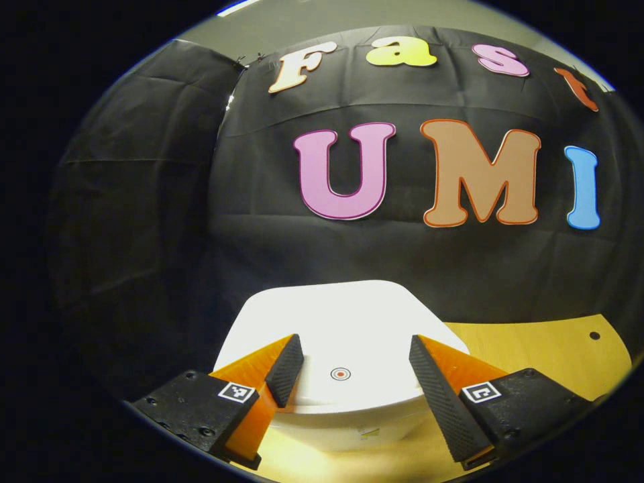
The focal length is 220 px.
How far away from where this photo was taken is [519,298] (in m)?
0.39

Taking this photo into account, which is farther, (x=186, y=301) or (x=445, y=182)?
(x=186, y=301)

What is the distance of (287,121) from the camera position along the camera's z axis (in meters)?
0.59

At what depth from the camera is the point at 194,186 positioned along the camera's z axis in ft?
2.34

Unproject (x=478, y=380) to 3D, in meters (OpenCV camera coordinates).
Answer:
(0.072, 0.079, 0.060)

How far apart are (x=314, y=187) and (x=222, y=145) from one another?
20.99 inches

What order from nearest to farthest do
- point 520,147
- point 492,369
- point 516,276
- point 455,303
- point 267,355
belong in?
point 492,369 → point 267,355 → point 520,147 → point 516,276 → point 455,303

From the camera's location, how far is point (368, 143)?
1.594 ft

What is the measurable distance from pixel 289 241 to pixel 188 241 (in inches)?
16.89

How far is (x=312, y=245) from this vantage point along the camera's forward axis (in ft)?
2.16

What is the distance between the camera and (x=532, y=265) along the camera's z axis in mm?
350

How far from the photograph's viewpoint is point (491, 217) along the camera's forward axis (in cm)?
38.9

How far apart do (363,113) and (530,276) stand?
2.289 feet

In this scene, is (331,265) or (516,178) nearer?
(516,178)

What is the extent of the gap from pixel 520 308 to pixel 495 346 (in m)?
0.18

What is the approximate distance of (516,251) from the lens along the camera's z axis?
372mm

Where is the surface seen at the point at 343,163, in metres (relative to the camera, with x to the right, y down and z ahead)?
(0.052, -0.241, 0.539)

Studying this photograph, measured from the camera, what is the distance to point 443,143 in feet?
1.24

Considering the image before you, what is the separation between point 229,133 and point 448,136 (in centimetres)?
81.1

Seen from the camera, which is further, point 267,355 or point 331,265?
point 331,265

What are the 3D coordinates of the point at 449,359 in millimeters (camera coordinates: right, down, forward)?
(71, 80, 90)

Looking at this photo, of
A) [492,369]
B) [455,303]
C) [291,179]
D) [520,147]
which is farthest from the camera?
[291,179]

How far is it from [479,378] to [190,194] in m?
0.92
